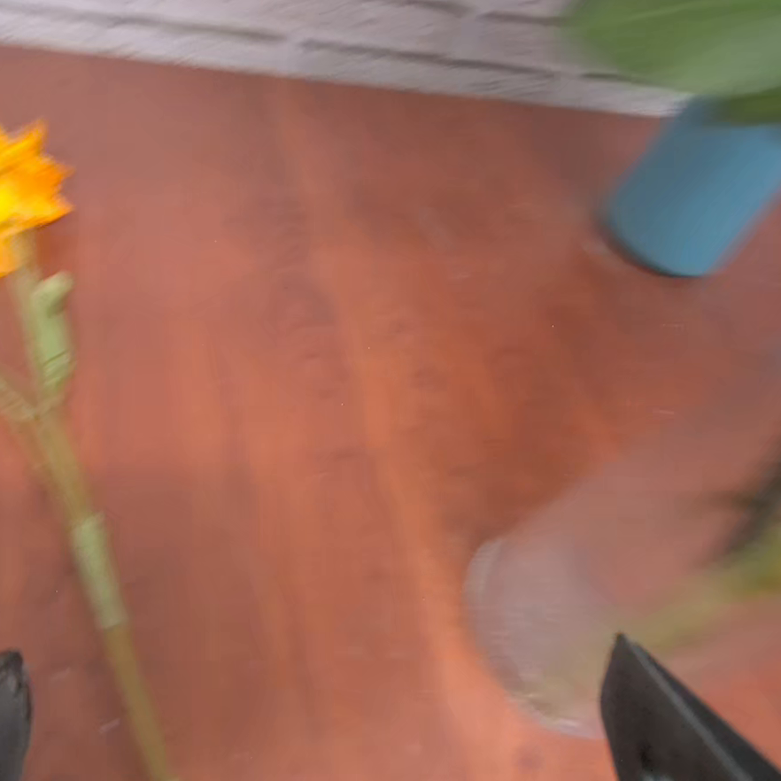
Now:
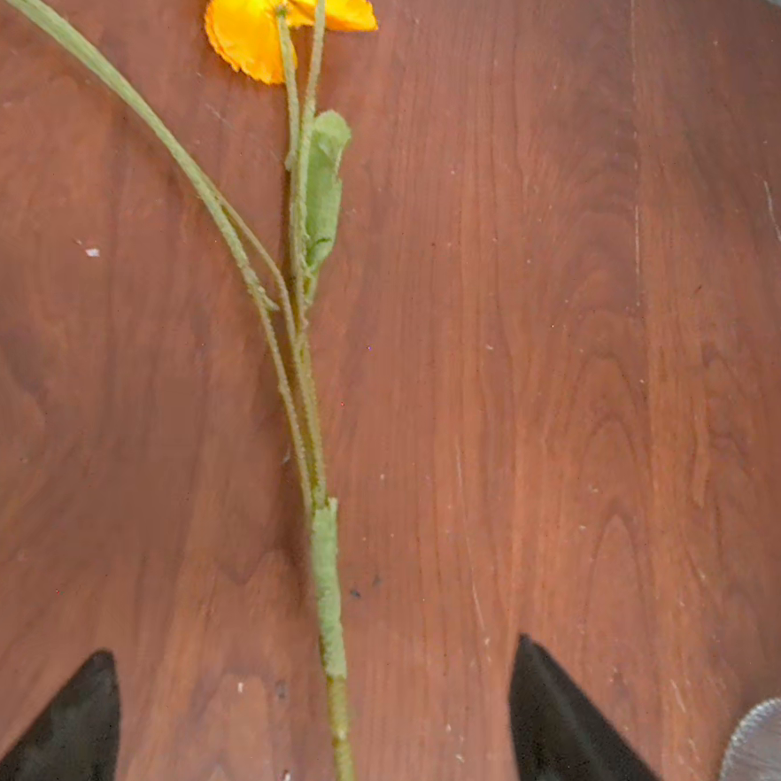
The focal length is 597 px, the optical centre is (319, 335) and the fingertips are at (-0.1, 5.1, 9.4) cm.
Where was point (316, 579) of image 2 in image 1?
[86, 572]
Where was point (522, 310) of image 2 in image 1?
[237, 349]
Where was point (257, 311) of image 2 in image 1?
[14, 423]
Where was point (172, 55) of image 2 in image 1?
out of view
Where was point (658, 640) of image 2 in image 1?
[397, 529]
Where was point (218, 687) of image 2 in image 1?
[39, 685]
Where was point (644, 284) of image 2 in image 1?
[332, 300]
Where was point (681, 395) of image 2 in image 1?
[378, 361]
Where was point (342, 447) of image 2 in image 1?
[108, 488]
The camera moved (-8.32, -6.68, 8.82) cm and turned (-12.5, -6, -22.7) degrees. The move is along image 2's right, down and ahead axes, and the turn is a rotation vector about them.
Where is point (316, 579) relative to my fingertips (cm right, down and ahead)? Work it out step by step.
Match in image 1: (86, 572)
Lens distortion: small
With the camera's turn undone = (86, 572) rotated by (12.5, 6, 22.7) degrees = (120, 342)
Parallax in y = 342 - 579 = -237 px
Pixels from centre = 342 - 335 = 7 px
Depth = (focal length * move down - pixels from centre * move ahead) / parallax = (597 * (-6.68) - 7 * 8.82) / (-237) = (-3987.96 - 61.74) / (-237) = -4049.7 / (-237) = 17.1 cm
Right of the camera ≈ -0.1 cm
Down from the camera ≈ 6.5 cm
Offset = (right, down, depth) - fingertips = (-0.1, 6.5, 17.1) - (-0.1, 5.1, 9.4) = (0.0, 1.4, 7.7) cm
Between the fingers? no
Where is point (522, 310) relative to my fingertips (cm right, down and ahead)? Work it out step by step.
Match in image 1: (237, 349)
Lens distortion: small
With the camera's turn undone = (237, 349) rotated by (12.5, 6, 22.7) degrees = (324, 200)
Parallax in x = 324 - 522 = -198 px
Pixels from centre = 324 - 319 = 5 px
Depth = (focal length * move right - pixels from centre * move ahead) / parallax = (597 * (-8.32) - 5 * 8.82) / (-198) = (-4967.04 - 44.1) / (-198) = -5011.14 / (-198) = 25.3 cm
Right of the camera = (x - centre x) * depth / focal length = (522 - 319) * 25.3 / 597 = 8.6 cm
Down from the camera = (y - centre y) * depth / focal length = (310 - 335) * 25.3 / 597 = -1.1 cm
Offset = (right, down, depth) - fingertips = (8.6, -1.1, 25.3) - (-0.1, 5.1, 9.4) = (8.7, -6.2, 15.9) cm
Between the fingers? no
